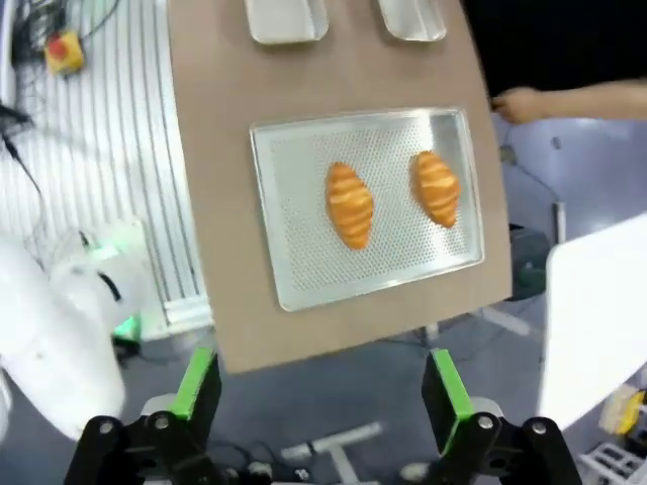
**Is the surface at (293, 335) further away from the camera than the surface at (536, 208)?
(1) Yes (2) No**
2

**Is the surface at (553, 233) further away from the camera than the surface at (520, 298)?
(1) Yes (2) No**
1

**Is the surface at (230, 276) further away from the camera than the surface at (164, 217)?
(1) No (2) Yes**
1

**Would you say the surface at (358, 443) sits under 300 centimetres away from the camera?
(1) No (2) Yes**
2

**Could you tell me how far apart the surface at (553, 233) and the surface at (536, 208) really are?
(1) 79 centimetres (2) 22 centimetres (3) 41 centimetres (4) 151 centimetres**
2

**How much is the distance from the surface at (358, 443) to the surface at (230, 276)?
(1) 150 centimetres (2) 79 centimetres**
1

